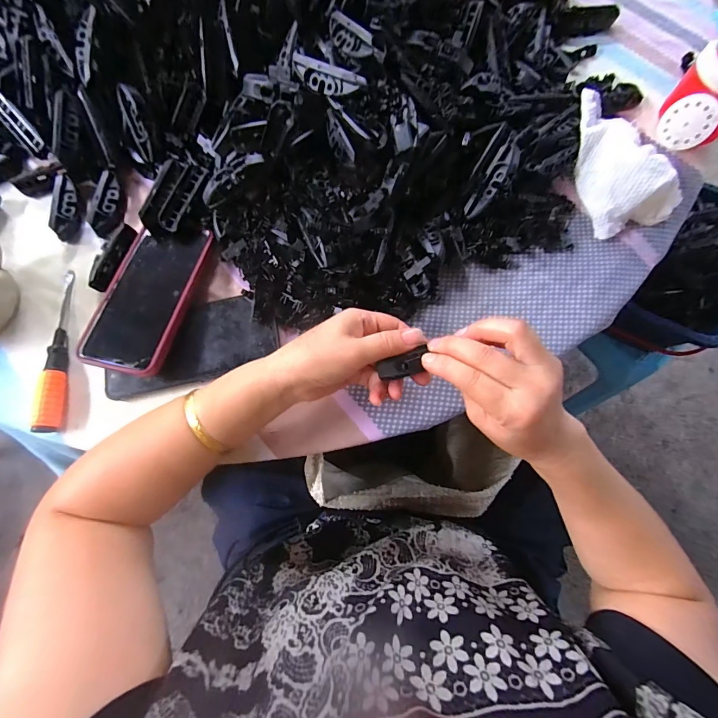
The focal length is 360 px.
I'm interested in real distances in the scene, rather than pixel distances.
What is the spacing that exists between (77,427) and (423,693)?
35.3 cm

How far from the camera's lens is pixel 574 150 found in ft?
1.150

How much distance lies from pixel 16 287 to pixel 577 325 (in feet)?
1.832

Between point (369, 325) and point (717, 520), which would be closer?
point (369, 325)

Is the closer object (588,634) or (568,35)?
(588,634)

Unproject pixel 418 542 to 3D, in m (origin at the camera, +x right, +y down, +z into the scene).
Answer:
(0.061, 0.188, 0.368)

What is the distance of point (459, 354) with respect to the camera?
0.252m

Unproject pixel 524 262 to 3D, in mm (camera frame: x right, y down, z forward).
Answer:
(166, -96, 360)

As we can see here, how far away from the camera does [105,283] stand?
0.352 meters

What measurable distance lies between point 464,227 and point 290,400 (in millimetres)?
237

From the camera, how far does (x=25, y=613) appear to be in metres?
0.220

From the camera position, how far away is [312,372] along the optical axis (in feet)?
0.854

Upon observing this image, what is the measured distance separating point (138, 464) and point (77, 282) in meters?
0.222

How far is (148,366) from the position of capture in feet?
1.038

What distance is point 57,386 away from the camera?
335 mm

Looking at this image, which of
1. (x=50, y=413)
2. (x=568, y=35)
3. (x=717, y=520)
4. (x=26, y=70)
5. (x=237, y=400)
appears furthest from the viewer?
(x=717, y=520)

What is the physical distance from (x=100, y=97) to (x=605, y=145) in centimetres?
49.8

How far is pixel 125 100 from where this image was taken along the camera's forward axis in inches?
14.28

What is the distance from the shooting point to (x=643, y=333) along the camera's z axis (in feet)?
2.007

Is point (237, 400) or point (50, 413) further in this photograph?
point (50, 413)

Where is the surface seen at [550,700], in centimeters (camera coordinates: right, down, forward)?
(12.0, 21.4, 22.5)

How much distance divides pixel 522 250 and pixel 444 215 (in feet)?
0.284

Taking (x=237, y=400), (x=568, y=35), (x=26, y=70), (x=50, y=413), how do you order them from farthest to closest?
(x=568, y=35), (x=26, y=70), (x=50, y=413), (x=237, y=400)
